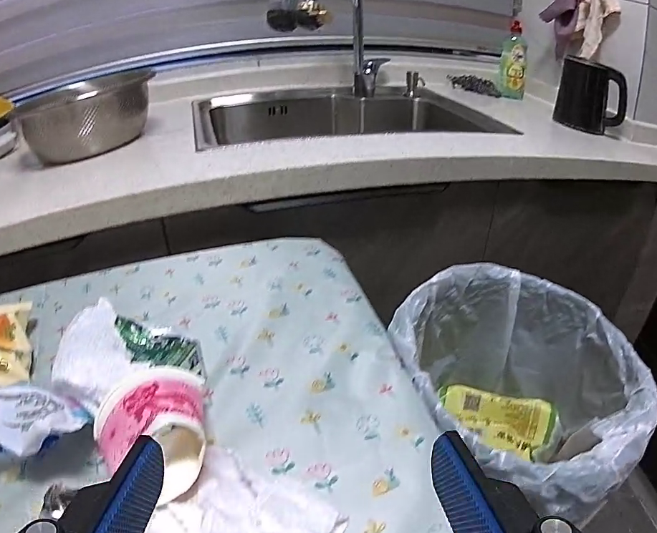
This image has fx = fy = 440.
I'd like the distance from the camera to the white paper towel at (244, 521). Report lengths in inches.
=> 8.0 in
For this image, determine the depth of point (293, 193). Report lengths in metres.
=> 0.567 m
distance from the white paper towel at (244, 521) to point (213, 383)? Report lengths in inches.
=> 5.7 in
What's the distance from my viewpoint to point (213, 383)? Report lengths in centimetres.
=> 33.3 cm
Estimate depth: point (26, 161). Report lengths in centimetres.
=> 68.8 cm
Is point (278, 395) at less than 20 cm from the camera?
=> No
